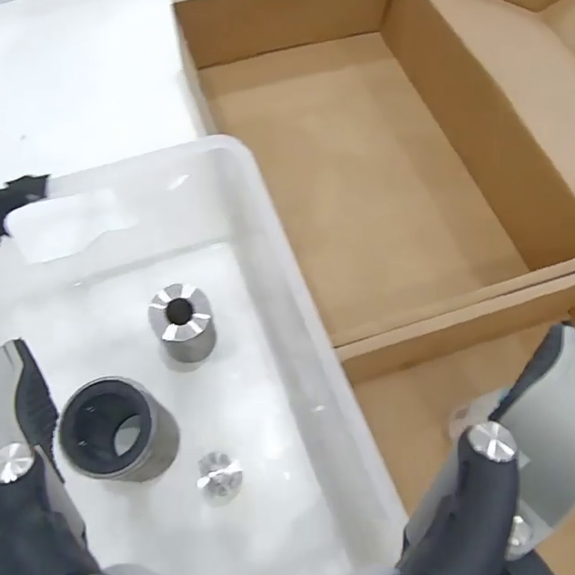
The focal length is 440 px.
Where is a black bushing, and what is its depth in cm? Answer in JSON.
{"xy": [119, 428], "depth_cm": 28.6}
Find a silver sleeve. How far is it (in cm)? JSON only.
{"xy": [183, 324], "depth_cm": 27.7}
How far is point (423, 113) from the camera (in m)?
0.39
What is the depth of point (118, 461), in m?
0.21
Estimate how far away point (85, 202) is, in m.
0.26
